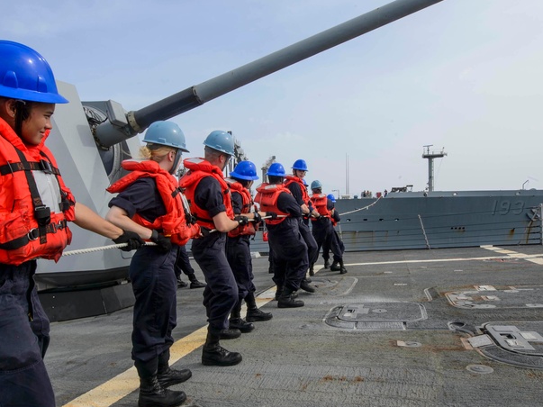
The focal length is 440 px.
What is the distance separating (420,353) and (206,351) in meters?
1.53

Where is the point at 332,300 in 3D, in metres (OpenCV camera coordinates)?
(0.76, 1.21, 5.42)

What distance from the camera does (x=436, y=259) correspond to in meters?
9.09

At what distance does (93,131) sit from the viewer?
18.1ft

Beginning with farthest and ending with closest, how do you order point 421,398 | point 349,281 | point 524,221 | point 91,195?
point 524,221 → point 349,281 → point 91,195 → point 421,398

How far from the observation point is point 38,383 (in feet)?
4.57

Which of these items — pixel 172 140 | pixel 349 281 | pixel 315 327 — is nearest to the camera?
pixel 172 140

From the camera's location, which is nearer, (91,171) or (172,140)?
(172,140)

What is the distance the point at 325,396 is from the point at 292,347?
1.06m

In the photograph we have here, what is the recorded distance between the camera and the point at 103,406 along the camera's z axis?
100.0 inches

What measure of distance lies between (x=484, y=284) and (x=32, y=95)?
18.2ft

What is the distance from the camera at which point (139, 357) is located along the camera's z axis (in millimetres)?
2518

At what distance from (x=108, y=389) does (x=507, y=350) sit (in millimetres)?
2646

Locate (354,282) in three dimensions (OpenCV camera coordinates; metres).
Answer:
(1.29, 1.24, 6.78)

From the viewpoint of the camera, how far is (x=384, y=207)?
22644mm

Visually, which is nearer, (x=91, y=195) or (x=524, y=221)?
(x=91, y=195)

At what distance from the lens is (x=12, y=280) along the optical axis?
1441 millimetres

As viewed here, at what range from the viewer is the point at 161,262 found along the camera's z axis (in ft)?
8.46

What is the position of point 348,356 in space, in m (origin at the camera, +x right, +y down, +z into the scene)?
(0.55, 1.10, 3.11)

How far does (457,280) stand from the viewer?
606 cm

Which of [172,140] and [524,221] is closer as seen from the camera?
[172,140]

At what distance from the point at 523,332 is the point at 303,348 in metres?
1.67

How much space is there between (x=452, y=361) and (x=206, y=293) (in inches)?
72.1
